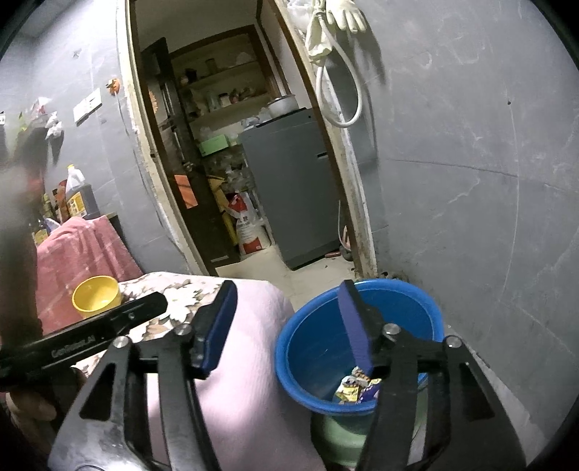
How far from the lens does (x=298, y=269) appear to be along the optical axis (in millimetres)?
1329

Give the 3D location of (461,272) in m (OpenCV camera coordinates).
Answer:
(0.519, 0.124, 0.496)

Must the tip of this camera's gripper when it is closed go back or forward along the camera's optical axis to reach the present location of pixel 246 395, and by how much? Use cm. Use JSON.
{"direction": "forward", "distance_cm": 9.0}

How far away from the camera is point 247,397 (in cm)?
21.7

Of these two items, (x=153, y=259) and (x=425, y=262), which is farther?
(x=153, y=259)

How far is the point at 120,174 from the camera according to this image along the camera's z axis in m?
0.67

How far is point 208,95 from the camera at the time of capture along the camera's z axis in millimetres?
1702

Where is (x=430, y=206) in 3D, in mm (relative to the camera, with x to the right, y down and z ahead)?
(442, -74, 573)

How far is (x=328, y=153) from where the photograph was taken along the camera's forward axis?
0.89 m

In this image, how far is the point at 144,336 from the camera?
334 mm

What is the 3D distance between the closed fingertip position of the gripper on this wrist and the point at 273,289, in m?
0.34

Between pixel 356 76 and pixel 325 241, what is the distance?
0.93 m

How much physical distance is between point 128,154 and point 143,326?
0.65 metres

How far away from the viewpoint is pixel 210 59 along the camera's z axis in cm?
156.3

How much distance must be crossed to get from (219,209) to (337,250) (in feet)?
3.04

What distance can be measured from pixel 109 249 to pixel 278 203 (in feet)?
2.79

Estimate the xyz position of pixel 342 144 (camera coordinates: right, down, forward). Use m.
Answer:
(0.218, -0.328, 0.782)

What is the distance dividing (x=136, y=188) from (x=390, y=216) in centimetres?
102.1

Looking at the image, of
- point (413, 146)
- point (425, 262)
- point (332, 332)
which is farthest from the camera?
point (425, 262)

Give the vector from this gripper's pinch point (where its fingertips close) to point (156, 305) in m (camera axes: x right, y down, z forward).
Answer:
(-0.103, 0.023, 0.018)

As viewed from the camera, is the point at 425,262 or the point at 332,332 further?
the point at 425,262

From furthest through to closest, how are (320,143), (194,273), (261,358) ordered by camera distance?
(320,143) → (194,273) → (261,358)

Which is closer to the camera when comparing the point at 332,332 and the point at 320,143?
the point at 332,332

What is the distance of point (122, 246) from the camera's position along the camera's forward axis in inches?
25.98

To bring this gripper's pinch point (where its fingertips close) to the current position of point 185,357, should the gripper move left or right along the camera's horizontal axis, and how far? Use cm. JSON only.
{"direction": "left", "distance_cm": 3.6}

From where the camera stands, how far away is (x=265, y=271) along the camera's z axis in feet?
4.74

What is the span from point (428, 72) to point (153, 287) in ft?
2.75
